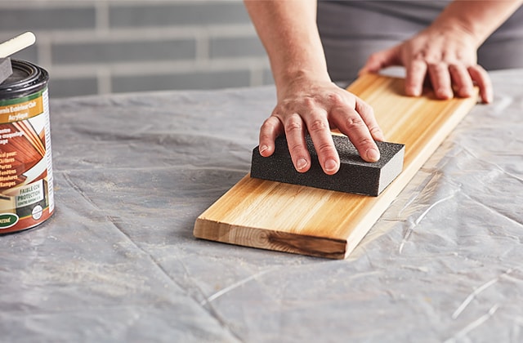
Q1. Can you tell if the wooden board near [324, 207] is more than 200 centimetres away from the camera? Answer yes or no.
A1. no

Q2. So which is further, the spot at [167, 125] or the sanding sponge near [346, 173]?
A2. the spot at [167, 125]

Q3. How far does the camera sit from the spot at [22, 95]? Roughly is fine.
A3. 83 centimetres

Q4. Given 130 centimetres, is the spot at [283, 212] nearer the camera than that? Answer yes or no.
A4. yes

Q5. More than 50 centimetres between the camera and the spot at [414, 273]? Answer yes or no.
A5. yes

